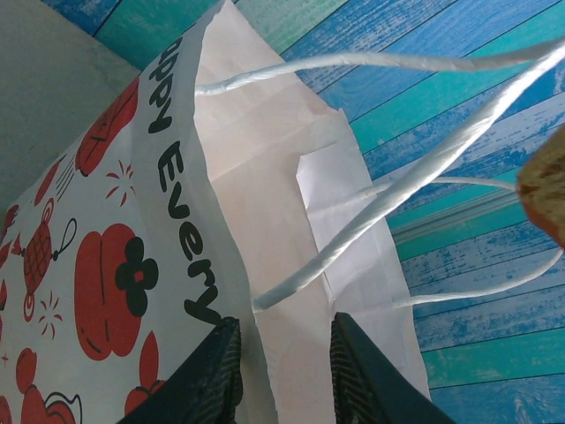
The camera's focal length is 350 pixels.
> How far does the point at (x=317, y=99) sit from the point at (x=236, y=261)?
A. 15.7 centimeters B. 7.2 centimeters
A
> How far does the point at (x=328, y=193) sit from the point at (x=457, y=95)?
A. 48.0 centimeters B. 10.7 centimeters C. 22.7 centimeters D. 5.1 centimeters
A
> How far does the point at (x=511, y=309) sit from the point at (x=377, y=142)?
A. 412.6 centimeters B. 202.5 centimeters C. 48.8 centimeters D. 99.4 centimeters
C
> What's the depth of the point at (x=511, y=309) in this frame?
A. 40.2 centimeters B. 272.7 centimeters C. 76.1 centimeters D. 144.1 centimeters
C
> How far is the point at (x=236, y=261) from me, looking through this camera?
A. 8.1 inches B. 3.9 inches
B
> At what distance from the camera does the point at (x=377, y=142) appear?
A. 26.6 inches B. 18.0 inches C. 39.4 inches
A
